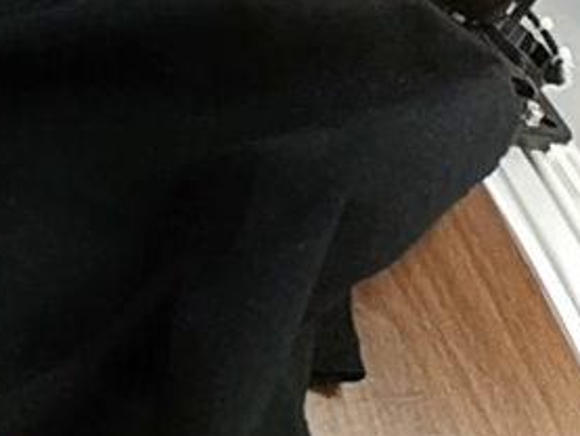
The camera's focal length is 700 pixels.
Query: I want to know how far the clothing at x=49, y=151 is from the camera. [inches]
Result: The camera is 6.3in from the clothing at x=49, y=151.
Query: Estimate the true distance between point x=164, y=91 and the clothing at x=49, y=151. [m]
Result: Close to 0.038m.
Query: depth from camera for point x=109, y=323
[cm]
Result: 13.9cm, roughly.
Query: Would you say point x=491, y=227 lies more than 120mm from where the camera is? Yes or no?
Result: yes
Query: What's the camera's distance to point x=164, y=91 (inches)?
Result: Point x=164, y=91 sits about 7.2in away.
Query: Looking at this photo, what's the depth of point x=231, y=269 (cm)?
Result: The camera is 14.0cm from point x=231, y=269.
